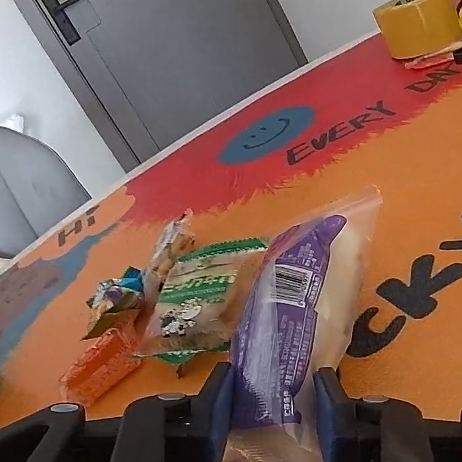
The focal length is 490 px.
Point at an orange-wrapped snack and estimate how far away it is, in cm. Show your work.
Pixel: (110, 357)
Endpoints: (87, 349), (115, 384)
Size in the image = sqrt((115 - 87)**2 + (384 - 349)**2) = 45 px
Real size ~ 2.4 cm
Depth = focal length * real size / size in the image = 490 * 2.4 / 45 = 26.1 cm
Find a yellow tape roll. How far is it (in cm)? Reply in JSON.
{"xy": [417, 24], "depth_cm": 39.3}
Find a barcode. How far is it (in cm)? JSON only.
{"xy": [289, 279], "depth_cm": 15.2}
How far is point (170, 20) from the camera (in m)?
1.681
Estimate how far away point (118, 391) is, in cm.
25.0
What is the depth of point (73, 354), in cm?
30.1
